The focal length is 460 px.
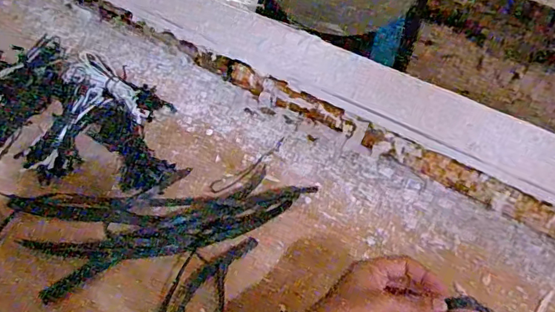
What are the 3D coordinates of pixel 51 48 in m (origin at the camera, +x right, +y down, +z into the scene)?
(-0.316, -0.151, 0.619)

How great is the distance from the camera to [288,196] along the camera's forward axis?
0.584 m

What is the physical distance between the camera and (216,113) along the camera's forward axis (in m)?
0.671

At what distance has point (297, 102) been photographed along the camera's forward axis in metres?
0.672

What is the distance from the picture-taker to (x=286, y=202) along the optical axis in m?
0.577

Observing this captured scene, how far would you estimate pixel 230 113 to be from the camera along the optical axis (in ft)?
2.220

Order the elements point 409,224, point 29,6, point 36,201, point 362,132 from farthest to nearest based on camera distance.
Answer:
1. point 29,6
2. point 362,132
3. point 409,224
4. point 36,201

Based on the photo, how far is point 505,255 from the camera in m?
0.575

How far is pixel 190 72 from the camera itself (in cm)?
72.7

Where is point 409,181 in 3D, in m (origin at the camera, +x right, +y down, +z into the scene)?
(0.171, 0.034, 0.632)

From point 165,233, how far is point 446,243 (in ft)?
1.094

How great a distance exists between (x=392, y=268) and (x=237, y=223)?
0.628ft

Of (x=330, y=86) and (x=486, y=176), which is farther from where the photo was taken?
(x=330, y=86)

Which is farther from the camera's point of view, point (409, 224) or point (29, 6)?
point (29, 6)

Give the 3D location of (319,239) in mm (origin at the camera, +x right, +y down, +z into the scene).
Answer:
(47, 99, 548)

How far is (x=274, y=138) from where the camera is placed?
654 mm

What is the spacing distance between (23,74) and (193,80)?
9.60 inches

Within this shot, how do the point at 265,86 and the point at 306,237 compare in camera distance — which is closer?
the point at 306,237

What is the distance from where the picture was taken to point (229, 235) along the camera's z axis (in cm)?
52.6

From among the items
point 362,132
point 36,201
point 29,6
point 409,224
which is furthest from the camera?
point 29,6

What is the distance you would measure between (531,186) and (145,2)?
604 mm

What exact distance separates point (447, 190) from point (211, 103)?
347 mm

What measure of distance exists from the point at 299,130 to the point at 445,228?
0.748 ft
